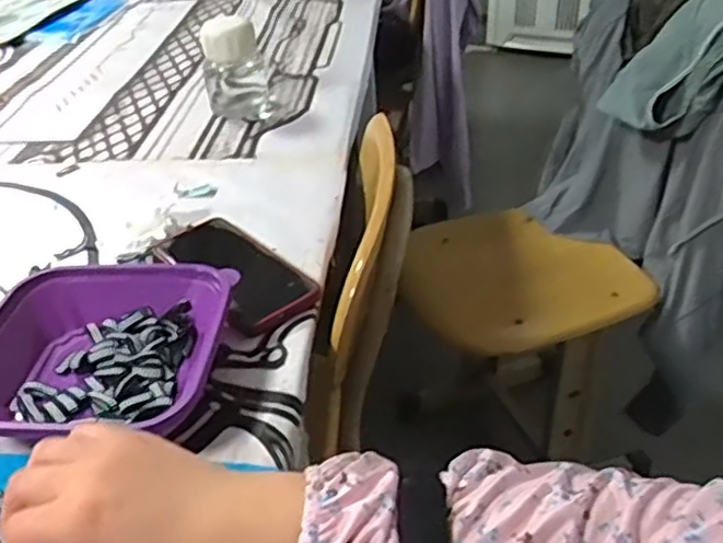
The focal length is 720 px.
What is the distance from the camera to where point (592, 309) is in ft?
4.233

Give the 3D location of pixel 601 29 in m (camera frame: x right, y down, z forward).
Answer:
(0.438, -0.443, 1.364)

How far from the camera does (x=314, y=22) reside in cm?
148.9

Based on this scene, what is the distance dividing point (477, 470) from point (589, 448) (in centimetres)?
119.7

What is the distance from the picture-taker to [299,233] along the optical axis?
2.439 ft

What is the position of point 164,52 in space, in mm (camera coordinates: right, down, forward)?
(-382, -423, 1394)

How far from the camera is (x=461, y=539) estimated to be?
0.340 meters

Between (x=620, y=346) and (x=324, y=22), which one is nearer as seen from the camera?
(x=620, y=346)

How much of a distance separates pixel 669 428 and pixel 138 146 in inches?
46.94

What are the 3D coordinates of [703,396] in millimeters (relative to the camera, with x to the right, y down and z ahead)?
(697, 257, 1488)

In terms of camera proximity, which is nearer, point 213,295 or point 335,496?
point 335,496

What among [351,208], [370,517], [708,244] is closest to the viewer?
[370,517]

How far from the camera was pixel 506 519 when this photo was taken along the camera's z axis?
344mm

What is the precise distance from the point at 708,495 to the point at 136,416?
365mm

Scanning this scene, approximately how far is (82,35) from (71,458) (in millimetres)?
1383

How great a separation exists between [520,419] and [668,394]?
30.5 centimetres

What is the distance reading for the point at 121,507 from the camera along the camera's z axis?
330 mm

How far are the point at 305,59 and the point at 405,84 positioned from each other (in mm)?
611

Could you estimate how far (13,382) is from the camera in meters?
0.553

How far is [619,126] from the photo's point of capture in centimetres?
133.6

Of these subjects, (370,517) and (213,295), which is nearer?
(370,517)

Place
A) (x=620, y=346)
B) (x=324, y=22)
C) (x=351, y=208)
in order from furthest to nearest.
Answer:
(x=324, y=22) → (x=620, y=346) → (x=351, y=208)

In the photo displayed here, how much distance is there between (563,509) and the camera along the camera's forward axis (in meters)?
0.340
